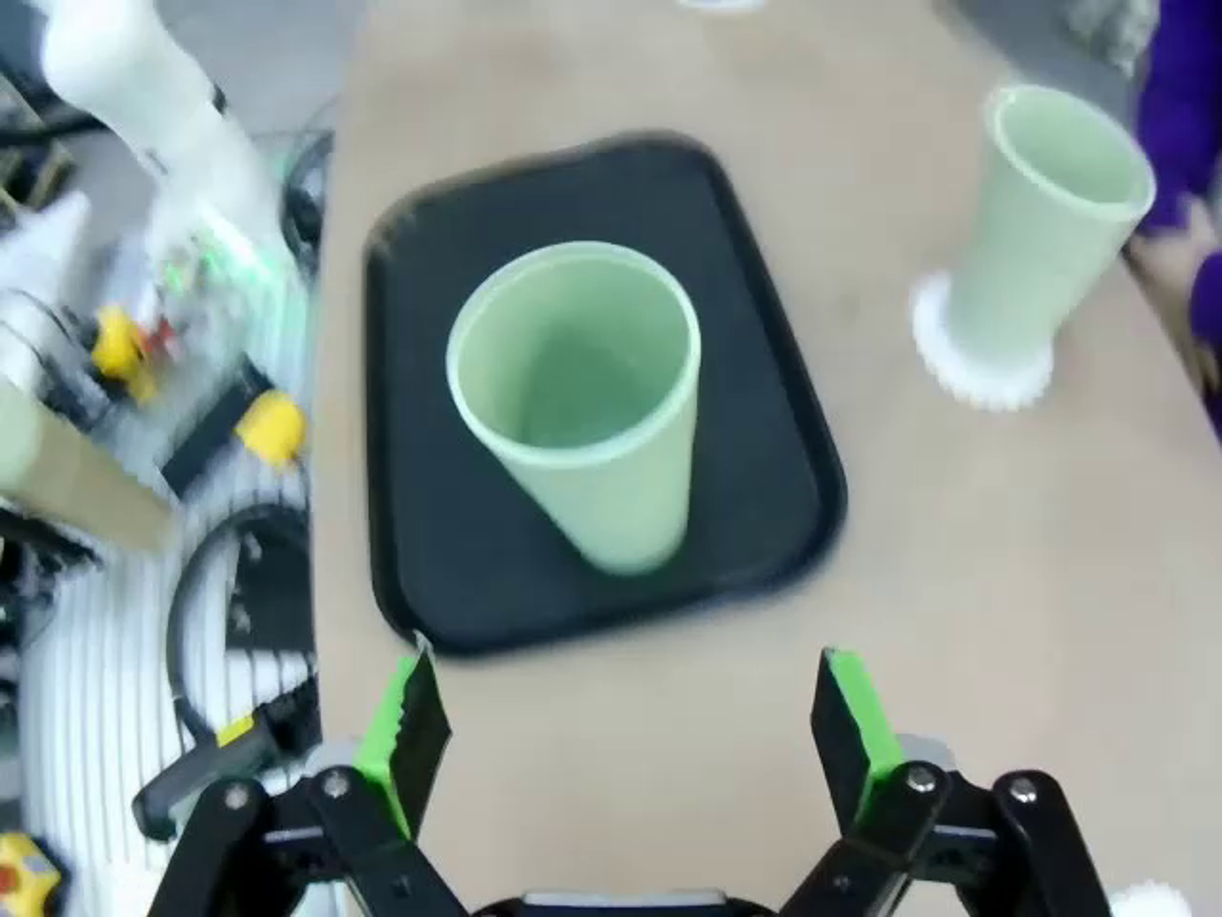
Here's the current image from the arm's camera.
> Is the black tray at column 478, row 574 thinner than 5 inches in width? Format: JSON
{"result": false}
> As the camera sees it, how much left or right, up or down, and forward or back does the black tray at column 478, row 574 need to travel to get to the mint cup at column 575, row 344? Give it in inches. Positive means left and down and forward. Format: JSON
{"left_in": -2.3, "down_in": -4.3, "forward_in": -3.3}
